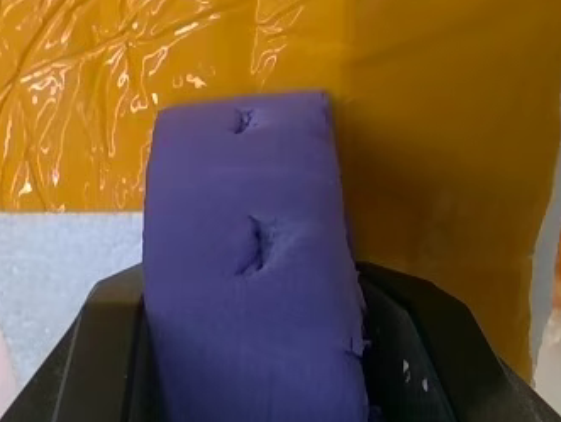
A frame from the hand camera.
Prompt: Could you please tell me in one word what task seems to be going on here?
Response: Grasping

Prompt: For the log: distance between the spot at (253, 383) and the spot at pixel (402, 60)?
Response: 55 mm

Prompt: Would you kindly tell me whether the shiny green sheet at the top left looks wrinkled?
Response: It does look wrinkled, but the shiny sheet is orange-yellow rather than green.

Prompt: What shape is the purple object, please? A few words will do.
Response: Roughly a long rectangle

